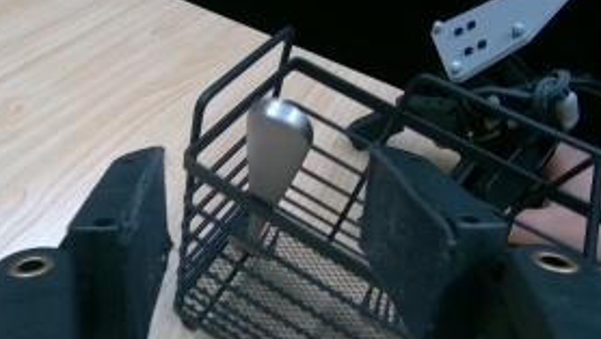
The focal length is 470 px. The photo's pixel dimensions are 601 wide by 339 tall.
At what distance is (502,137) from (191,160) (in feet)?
0.688

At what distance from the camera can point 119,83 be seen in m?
0.376

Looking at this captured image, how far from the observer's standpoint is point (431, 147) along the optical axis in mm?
400

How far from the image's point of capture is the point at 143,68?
1.308 feet

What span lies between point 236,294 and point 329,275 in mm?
71

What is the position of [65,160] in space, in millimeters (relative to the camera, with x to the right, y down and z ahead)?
(-159, -6, 302)

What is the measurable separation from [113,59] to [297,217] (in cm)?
22.0

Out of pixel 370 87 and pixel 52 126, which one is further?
pixel 370 87

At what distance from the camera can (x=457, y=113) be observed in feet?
1.059

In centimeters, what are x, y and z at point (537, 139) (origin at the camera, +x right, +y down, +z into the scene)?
(13.0, -1.6, 28.0)

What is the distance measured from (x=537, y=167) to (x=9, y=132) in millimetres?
341

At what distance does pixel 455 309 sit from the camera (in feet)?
0.278

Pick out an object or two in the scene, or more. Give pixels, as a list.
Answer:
- utensil handle (275,154)
- wire basket (344,266)

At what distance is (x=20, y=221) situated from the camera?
0.260 m

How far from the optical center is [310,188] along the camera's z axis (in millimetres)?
345

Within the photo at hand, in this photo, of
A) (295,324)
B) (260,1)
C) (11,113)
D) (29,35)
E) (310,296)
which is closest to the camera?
(295,324)

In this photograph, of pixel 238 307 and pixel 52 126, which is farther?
pixel 52 126

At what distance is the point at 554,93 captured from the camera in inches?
10.45
